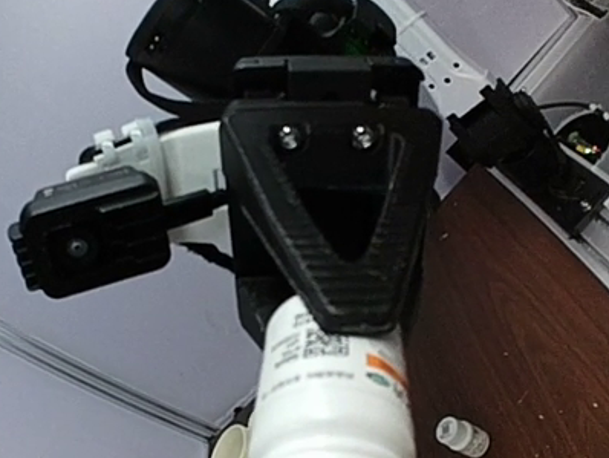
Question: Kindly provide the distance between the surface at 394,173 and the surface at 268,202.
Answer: 3.5 cm

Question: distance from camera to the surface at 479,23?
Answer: 68.3 cm

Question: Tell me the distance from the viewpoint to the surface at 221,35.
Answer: 21.9 cm

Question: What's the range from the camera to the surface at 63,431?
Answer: 77.3 cm

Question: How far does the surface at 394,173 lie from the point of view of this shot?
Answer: 13.5 cm

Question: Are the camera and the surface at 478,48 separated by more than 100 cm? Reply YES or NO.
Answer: NO

